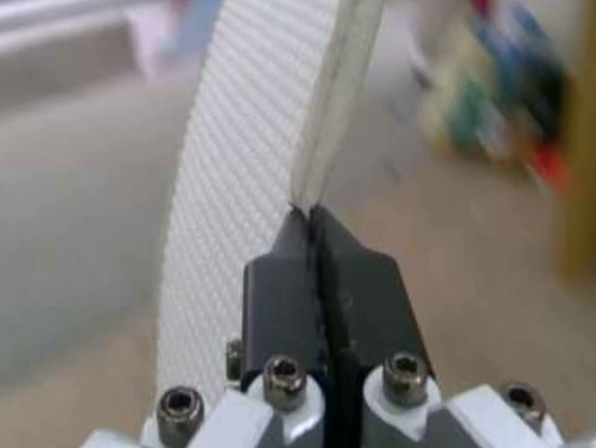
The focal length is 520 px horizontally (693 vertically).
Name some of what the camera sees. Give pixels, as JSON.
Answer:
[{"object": "insole", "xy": [263, 105]}]

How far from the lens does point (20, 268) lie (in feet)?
4.51

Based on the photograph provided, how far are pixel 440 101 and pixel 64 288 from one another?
1197mm

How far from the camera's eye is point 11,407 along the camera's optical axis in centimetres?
93.3

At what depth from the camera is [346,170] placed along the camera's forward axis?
5.665ft

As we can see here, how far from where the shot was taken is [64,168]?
6.518 ft

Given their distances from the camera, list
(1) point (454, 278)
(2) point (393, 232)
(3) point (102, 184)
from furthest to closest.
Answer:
(3) point (102, 184)
(2) point (393, 232)
(1) point (454, 278)

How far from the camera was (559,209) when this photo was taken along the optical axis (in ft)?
4.49

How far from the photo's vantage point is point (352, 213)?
57.27 inches

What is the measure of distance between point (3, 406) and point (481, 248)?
106.4 cm

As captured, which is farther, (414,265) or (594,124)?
(414,265)

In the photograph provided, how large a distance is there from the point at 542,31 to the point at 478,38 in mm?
207

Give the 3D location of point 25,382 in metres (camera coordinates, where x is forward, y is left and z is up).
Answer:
(0.993, 0.548, -0.238)

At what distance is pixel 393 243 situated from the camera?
1.31m

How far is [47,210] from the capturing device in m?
1.68

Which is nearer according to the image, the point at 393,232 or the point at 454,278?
the point at 454,278

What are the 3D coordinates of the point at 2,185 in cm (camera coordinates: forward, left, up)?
(190.4, 113.1, 11.0)

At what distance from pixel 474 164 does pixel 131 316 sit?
110.5 cm
